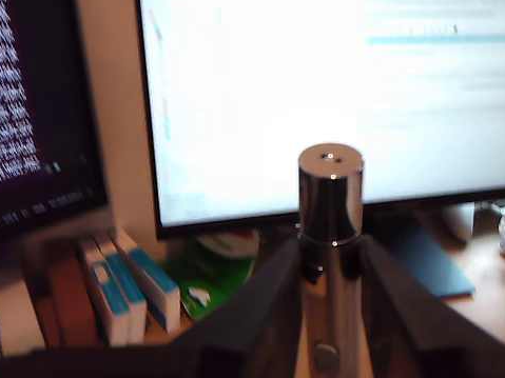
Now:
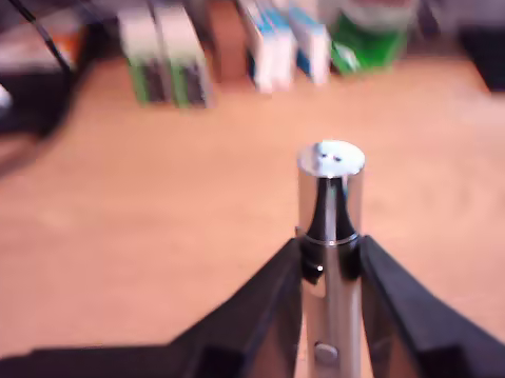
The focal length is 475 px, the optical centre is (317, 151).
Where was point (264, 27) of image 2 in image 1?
[114, 299]
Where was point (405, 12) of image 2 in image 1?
[250, 246]
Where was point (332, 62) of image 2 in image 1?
[184, 307]
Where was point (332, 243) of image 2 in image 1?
moved
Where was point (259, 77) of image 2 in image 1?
hidden
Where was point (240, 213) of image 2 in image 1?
out of view
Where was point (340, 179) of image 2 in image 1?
moved
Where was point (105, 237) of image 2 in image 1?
out of view
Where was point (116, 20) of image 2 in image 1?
out of view
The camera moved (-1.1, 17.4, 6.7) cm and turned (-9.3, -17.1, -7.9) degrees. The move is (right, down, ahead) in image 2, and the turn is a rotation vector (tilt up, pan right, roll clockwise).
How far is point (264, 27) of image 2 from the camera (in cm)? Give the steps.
Match in image 1: (114, 299)
Lens distortion: small
With the camera's turn undone = (114, 299) rotated by (9.3, 17.1, 7.9) degrees = (259, 193)
Shift in y = 193 - 27 = 166 px
Pixels from centre = 193 - 151 = 42 px
Depth = (focal length * move down - pixels from centre * move ahead) / shift = (475 * 17.4 - 42 * 6.7) / 166 = (8265 - 281.4) / 166 = 7983.6 / 166 = 48.1 cm
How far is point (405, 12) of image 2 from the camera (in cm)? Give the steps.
Match in image 1: (250, 246)
Lens distortion: small
With the camera's turn undone = (250, 246) rotated by (9.3, 17.1, 7.9) degrees = (386, 167)
Shift in y = 167 - 12 = 155 px
Pixels from centre = 167 - 151 = 16 px
Depth = (focal length * move down - pixels from centre * move ahead) / shift = (475 * 17.4 - 16 * 6.7) / 155 = (8265 - 107.2) / 155 = 8157.8 / 155 = 52.6 cm
